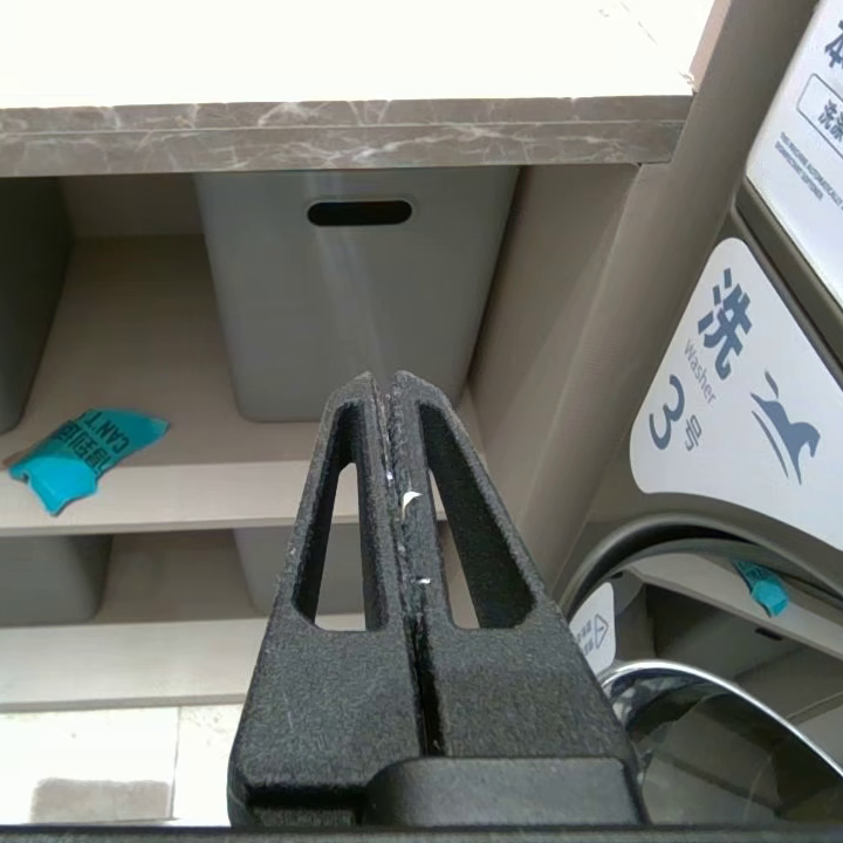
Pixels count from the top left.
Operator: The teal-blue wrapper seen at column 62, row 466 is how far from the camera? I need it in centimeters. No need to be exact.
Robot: It's roughly 71 centimeters from the lens.
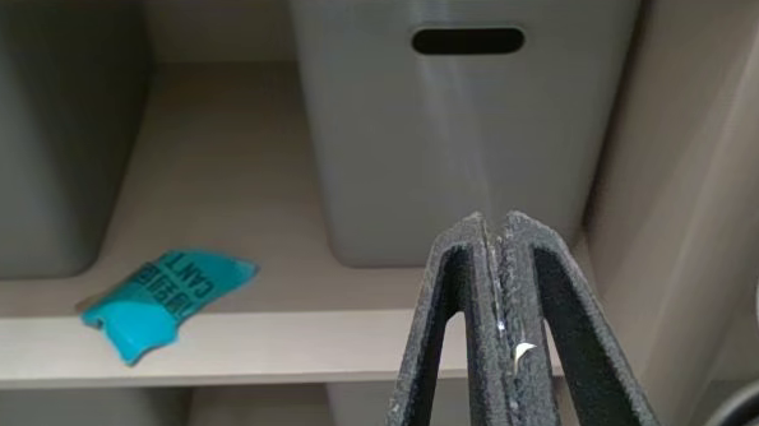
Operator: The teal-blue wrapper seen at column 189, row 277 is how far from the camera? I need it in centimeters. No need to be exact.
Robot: It's roughly 74 centimeters from the lens.
